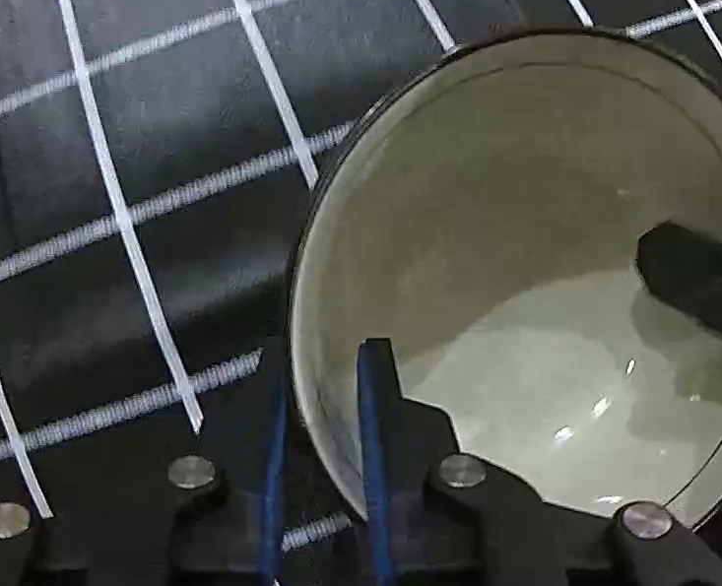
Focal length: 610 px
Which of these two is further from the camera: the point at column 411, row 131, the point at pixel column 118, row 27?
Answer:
The point at pixel column 118, row 27.
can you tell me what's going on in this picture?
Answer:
a black gripper with blue inner pads is at the rim of a round, pale-lined container on a dark checked surface, with a dark object poking in from the right.
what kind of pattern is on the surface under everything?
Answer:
it has white lines crossing over black to make a grid.
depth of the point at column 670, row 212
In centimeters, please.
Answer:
Approx. 12.4 cm.
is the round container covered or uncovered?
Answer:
uncovered, no lid on it
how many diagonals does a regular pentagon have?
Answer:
five
